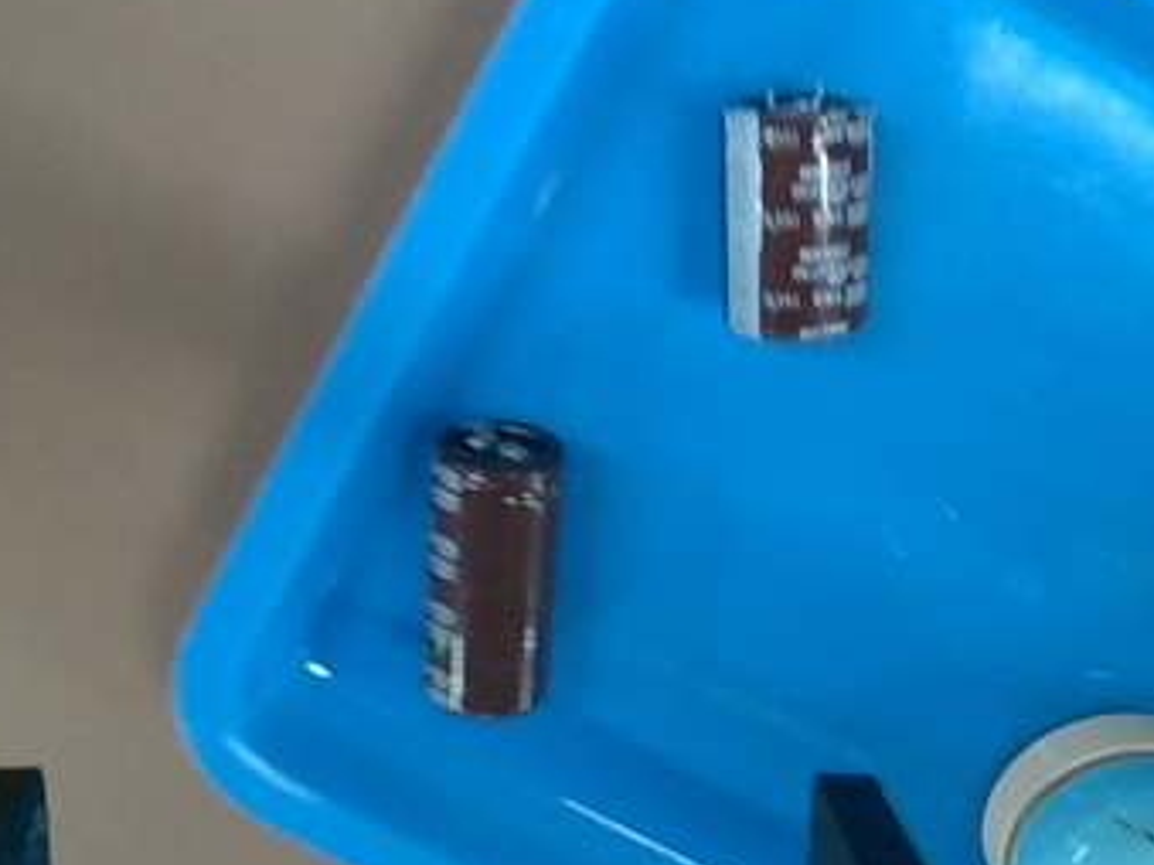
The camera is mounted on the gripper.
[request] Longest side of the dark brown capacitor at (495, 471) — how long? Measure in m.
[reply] approximately 0.07 m
